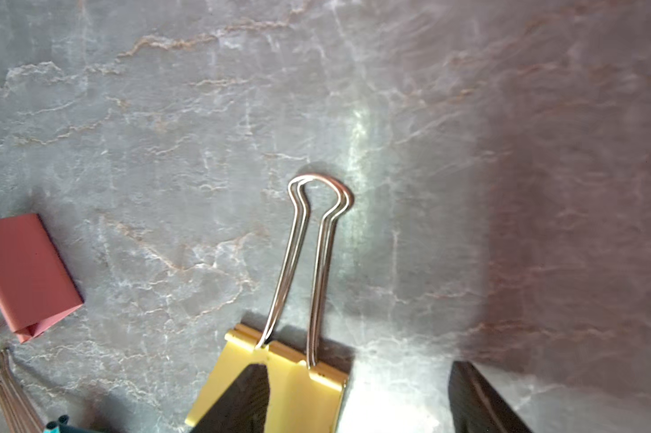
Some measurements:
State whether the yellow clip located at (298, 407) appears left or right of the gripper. left
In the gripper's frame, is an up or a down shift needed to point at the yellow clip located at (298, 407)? down
